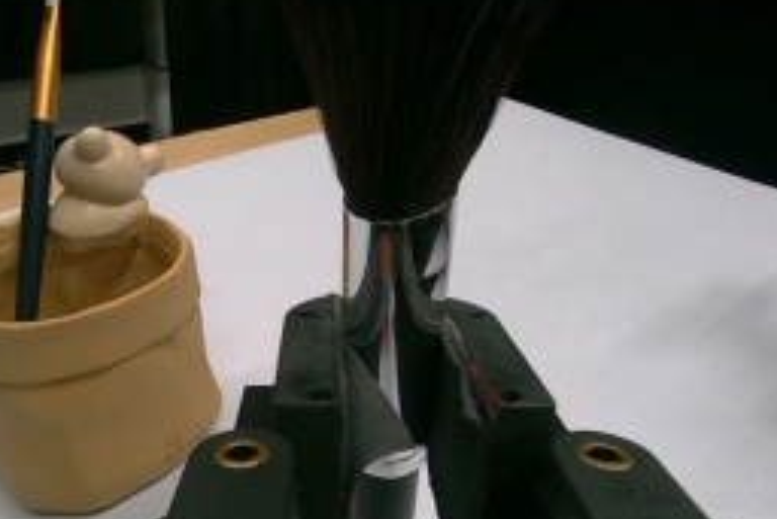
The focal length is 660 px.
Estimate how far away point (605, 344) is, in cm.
31.3
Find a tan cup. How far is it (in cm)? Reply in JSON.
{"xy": [83, 390], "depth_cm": 18.1}
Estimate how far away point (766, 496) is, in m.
0.242
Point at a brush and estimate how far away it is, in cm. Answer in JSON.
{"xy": [414, 25], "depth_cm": 6.3}
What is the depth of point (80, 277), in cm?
22.8
